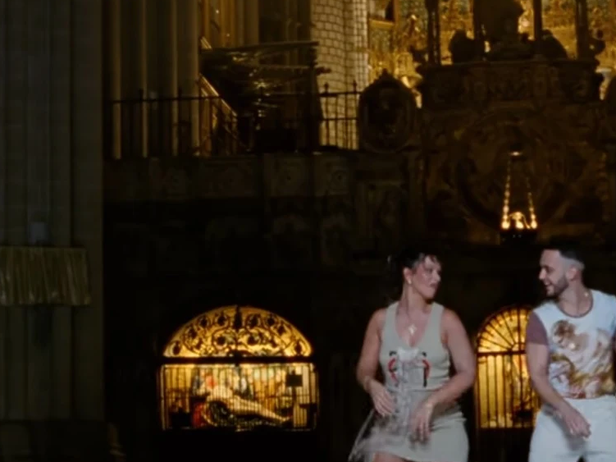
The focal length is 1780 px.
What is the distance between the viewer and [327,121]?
27.8 m

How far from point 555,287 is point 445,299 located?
60.5 ft

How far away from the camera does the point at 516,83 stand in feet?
90.9

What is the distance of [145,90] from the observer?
29161 millimetres

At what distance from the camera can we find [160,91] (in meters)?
30.1

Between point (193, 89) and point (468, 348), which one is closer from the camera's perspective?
point (468, 348)

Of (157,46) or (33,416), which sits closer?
(33,416)

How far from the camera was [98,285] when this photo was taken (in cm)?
2271

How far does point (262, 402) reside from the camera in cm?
2709

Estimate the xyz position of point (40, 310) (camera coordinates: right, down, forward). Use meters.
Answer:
(-3.23, 0.97, 21.77)

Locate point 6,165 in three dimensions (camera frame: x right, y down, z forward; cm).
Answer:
(-358, -78, 2147)

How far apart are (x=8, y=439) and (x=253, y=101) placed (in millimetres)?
15805

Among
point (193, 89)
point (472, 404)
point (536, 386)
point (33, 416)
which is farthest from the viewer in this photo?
point (193, 89)

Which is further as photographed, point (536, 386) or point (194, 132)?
point (194, 132)

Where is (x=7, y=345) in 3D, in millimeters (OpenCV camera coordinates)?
(-3580, 1364, 21469)

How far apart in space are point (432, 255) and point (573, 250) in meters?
0.72

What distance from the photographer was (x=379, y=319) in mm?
8777

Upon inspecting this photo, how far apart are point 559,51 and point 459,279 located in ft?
15.0

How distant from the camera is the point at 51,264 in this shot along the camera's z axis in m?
21.7

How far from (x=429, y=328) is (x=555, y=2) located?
48647 millimetres

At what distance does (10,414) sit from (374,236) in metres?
7.62

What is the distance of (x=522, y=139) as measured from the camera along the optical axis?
27.7 metres

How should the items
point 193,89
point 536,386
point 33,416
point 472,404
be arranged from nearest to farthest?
1. point 536,386
2. point 33,416
3. point 472,404
4. point 193,89
